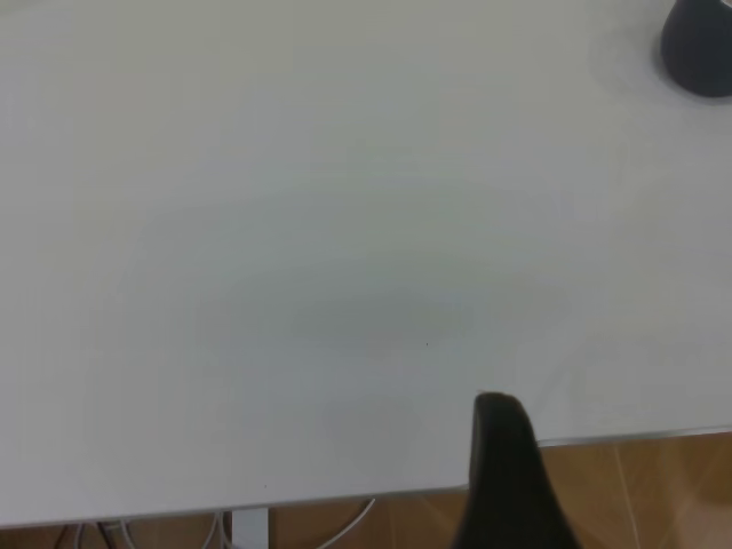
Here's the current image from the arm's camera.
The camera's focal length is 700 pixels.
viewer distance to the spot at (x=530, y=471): 97mm
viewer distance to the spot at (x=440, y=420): 457mm
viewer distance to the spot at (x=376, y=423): 456mm
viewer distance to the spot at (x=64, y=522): 436mm
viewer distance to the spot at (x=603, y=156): 551mm
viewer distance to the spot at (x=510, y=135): 562mm
